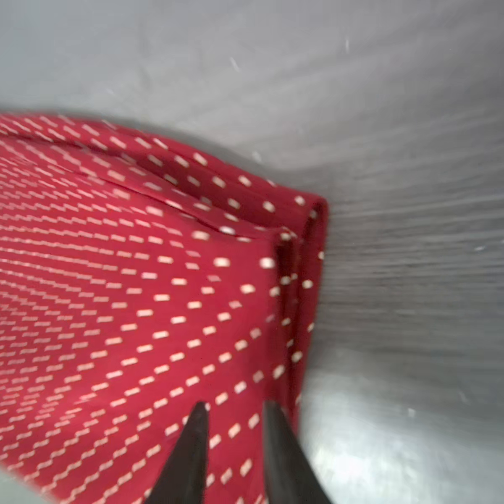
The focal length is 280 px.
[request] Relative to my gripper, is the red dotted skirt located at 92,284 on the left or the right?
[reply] left
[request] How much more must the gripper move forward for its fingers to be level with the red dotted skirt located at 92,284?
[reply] 8.8 cm
